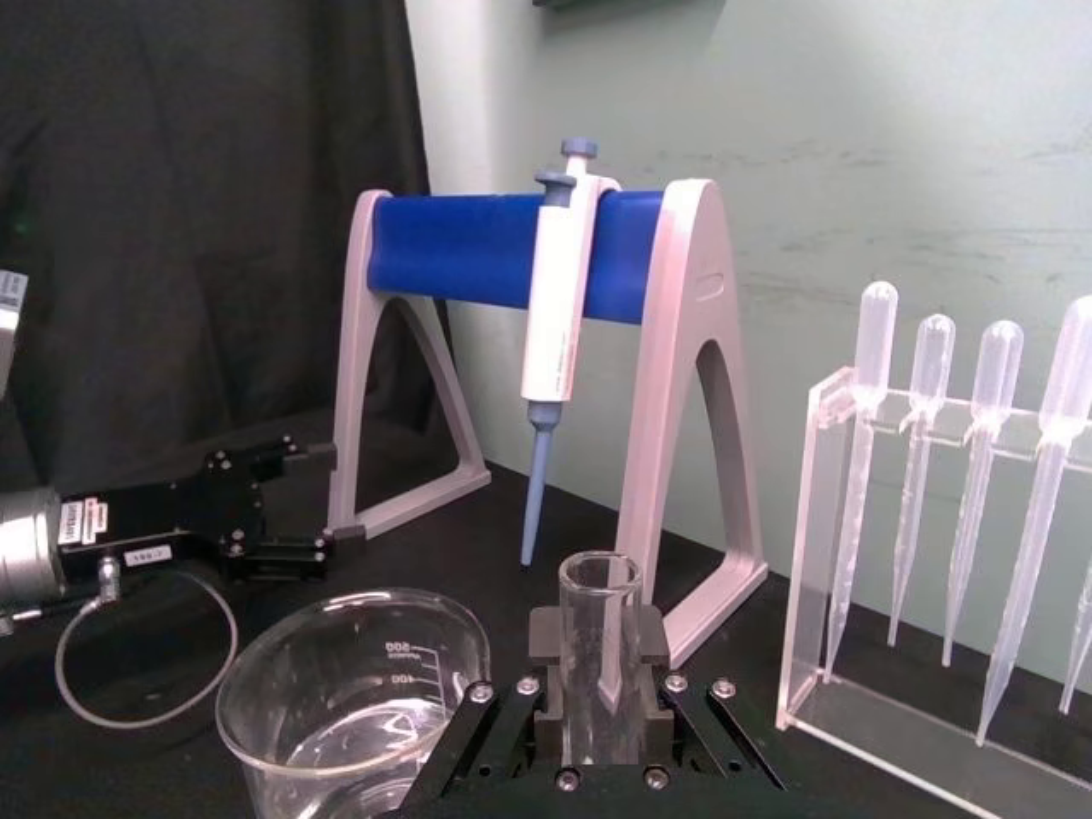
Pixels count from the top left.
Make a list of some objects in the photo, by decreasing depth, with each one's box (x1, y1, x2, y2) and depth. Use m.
white and blue micropipette: [520, 138, 619, 566], 0.347 m
blue and white pipette stand: [328, 140, 768, 665], 0.332 m
clear acrylic rack: [776, 367, 1092, 819], 0.313 m
glass beaker: [217, 589, 490, 819], 0.289 m
clear plastic transfer pipette: [824, 282, 897, 681], 0.276 m
white and blue micropipette: [887, 314, 956, 645], 0.274 m
white and blue micropipette: [942, 321, 1024, 667], 0.252 m

